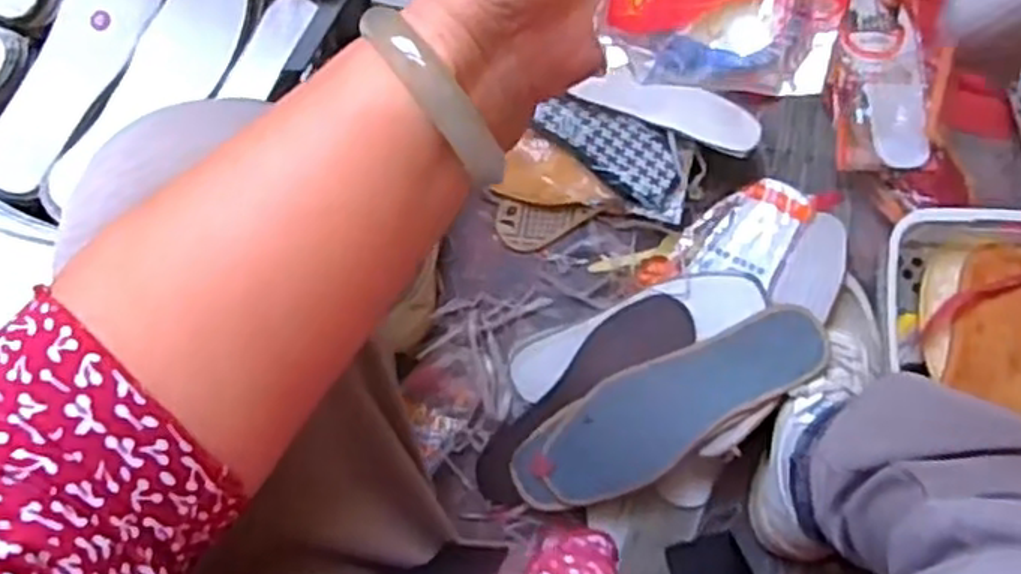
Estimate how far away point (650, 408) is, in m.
0.731
